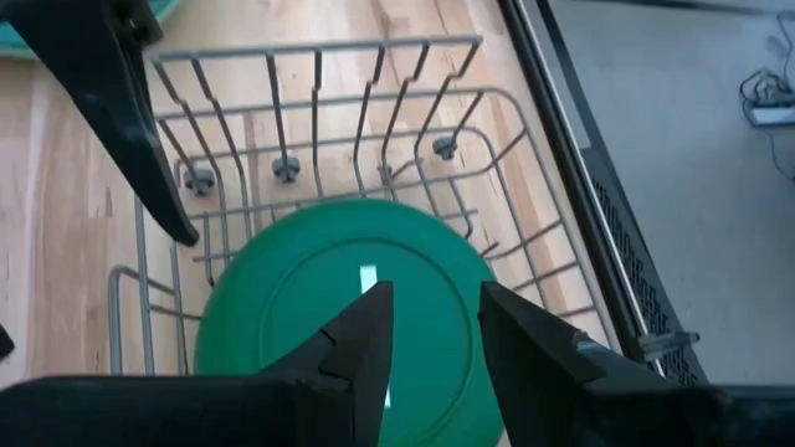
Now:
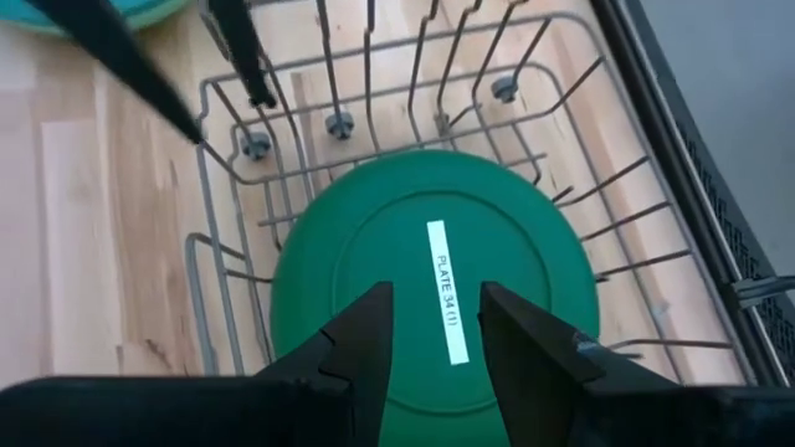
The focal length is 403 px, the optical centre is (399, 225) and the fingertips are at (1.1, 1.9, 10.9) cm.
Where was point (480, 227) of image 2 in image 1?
[411, 275]
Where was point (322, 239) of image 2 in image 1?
[256, 278]
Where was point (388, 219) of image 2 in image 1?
[324, 261]
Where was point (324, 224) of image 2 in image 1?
[261, 262]
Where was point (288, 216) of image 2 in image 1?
[225, 253]
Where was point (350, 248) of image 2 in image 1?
[283, 288]
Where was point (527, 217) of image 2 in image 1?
[456, 268]
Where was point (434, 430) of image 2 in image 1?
out of view
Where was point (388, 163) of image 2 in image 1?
[330, 208]
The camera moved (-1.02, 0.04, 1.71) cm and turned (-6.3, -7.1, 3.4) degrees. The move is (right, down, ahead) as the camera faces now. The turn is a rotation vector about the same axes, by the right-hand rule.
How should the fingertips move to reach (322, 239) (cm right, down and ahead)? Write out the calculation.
Match in image 1: (256, 278)
Lens distortion: small
Without the rotation = (256, 278) rotated by (6.3, 7.1, -3.4) degrees = (313, 239)
Disparity in x = 313 − 322 = -9 px, too small to triangulate
Depth by eye ≈ 28.2 cm
Right of the camera = (x − centre x) × depth ÷ focal length = (322 − 399) × 28.2 ÷ 403 = -5.4 cm
Down from the camera = (y − centre y) × depth ÷ focal length = (239 − 225) × 28.2 ÷ 403 = 1.0 cm
Offset = (right, down, depth) − fingertips = (-5.4, 1.0, 28.2) − (1.1, 1.9, 10.9) = (-6.5, -0.9, 17.3) cm
Between the fingers? no
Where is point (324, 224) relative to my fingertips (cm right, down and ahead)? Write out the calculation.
Match in image 1: (261, 262)
Lens distortion: small
Without the rotation = (261, 262) rotated by (6.3, 7.1, -3.4) degrees = (316, 223)
Disparity in x = 316 − 324 = -8 px, too small to triangulate
Depth by eye ≈ 28.6 cm
Right of the camera = (x − centre x) × depth ÷ focal length = (324 − 399) × 28.6 ÷ 403 = -5.3 cm
Down from the camera = (y − centre y) × depth ÷ focal length = (224 − 225) × 28.6 ÷ 403 = -0.1 cm
Offset = (right, down, depth) − fingertips = (-5.3, -0.1, 28.6) − (1.1, 1.9, 10.9) = (-6.4, -2.0, 17.7) cm
Between the fingers? no
